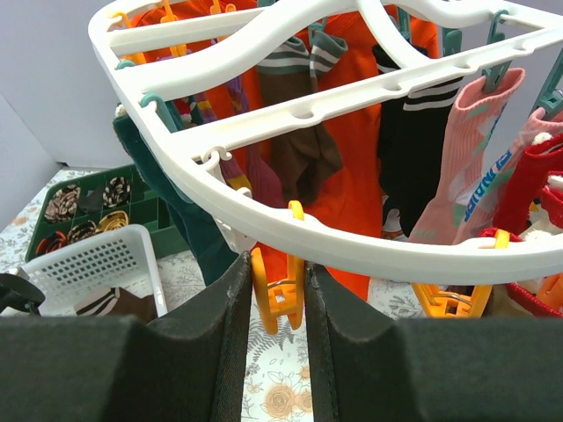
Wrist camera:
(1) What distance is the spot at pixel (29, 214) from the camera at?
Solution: Approximately 33.2 in.
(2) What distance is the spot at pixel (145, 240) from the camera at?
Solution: Approximately 23.4 in.
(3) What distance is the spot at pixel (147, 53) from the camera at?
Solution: Approximately 10.6 in.
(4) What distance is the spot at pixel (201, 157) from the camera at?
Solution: Approximately 5.5 in.
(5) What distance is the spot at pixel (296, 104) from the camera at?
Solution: Approximately 6.6 in.
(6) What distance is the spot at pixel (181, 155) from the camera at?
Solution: Approximately 5.2 in.
